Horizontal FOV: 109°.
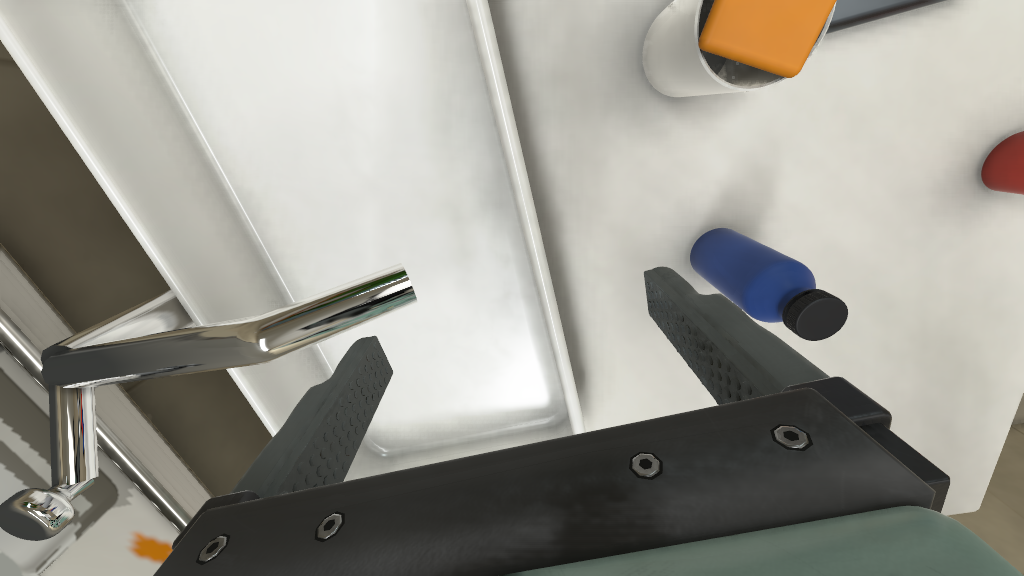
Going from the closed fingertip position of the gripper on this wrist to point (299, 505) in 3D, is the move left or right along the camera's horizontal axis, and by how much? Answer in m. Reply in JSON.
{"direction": "left", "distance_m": 0.037}

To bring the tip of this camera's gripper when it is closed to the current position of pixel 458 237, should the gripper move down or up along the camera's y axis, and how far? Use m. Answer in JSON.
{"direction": "up", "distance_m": 0.056}

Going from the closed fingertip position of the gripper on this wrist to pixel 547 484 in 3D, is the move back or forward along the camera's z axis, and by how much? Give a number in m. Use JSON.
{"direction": "back", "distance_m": 0.097}

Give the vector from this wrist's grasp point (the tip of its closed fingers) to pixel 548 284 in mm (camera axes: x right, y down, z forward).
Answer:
(23, -17, 79)

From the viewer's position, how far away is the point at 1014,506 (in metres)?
1.16

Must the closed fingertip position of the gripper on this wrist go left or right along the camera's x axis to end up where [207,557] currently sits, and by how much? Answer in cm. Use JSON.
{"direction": "left", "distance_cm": 4.9}

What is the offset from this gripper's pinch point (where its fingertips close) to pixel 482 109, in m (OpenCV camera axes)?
(-0.021, -0.142, 0.109)

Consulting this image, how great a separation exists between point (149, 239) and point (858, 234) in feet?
1.69

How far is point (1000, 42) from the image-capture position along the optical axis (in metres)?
0.25

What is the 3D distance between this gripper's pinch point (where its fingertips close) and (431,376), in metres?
0.23

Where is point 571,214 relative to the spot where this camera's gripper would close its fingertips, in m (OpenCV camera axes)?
(0.049, -0.075, 0.148)

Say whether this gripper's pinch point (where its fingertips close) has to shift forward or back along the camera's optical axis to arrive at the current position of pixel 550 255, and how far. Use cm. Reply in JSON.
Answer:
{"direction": "forward", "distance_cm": 16.3}

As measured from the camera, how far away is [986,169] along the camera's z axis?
0.28 m

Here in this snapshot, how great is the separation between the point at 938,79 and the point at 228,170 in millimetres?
522

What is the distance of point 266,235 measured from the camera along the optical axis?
0.30 meters

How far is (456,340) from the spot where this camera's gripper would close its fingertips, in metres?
0.20

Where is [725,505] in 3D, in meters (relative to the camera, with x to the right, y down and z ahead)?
(0.027, 0.028, 0.046)

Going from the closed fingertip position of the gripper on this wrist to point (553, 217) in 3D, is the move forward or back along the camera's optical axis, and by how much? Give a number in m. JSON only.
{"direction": "forward", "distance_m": 0.150}

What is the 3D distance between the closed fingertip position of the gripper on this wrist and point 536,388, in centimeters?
22.5

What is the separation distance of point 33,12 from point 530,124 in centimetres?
27.6
